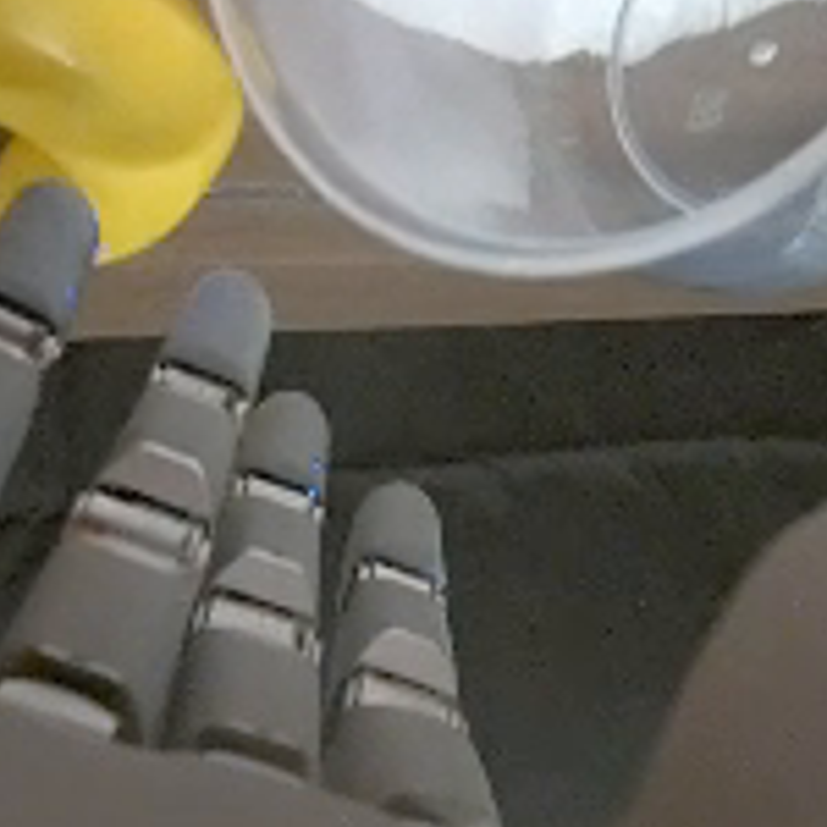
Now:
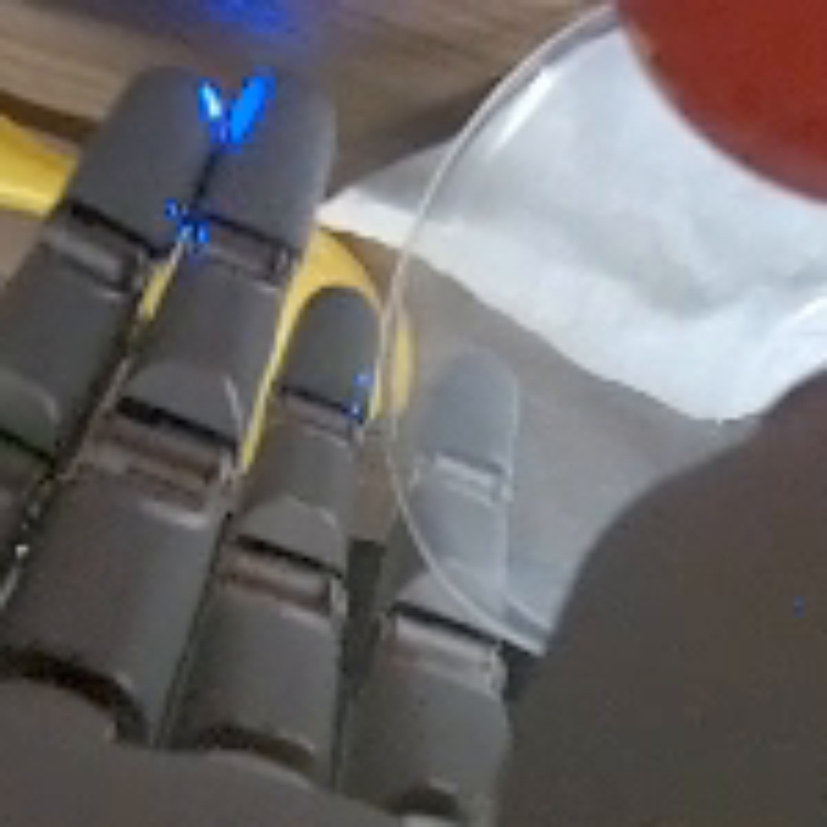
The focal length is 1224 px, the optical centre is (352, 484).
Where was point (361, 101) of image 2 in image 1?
out of view
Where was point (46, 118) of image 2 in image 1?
out of view
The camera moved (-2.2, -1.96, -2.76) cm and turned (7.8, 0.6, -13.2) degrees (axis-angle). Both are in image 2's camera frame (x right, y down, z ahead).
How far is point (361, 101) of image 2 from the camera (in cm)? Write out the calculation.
In image 1: out of view, so can't triangulate
Depth ≈ 18.9 cm
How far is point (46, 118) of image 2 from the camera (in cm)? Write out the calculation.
In image 1: out of view, so can't triangulate
Depth ≈ 21.2 cm
